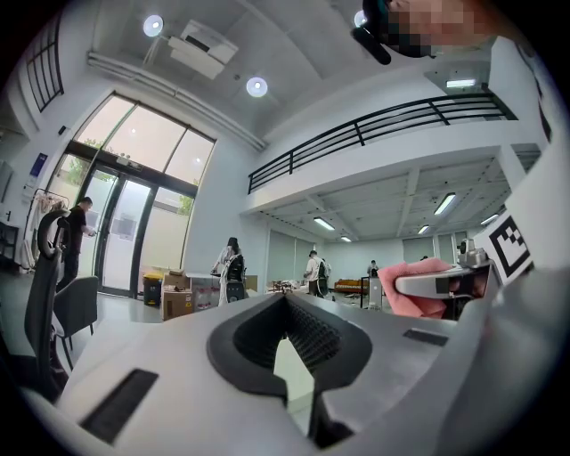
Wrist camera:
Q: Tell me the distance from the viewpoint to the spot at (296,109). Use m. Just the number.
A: 3.11
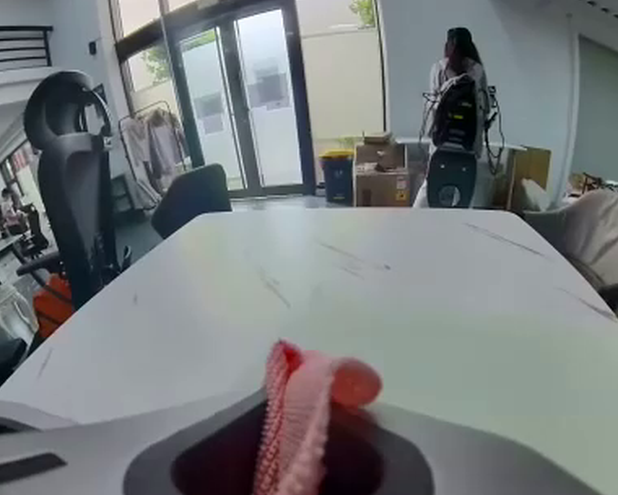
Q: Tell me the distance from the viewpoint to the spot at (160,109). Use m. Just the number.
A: 2.60
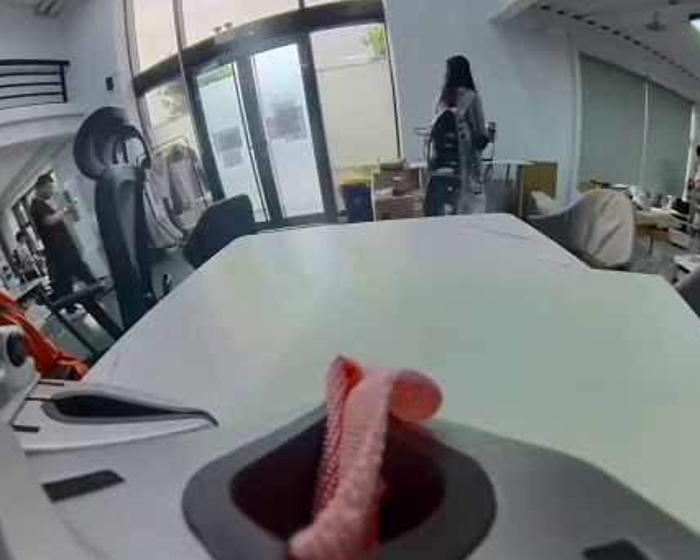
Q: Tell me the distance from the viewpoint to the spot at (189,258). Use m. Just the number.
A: 1.00
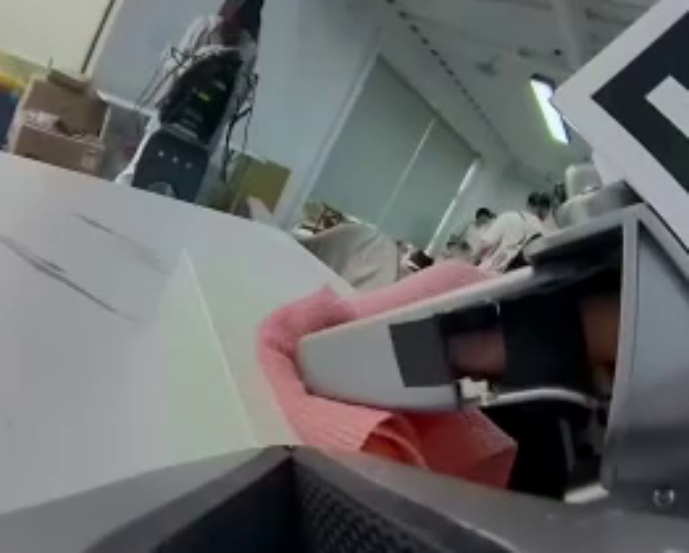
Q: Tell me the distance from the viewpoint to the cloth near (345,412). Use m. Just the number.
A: 0.13
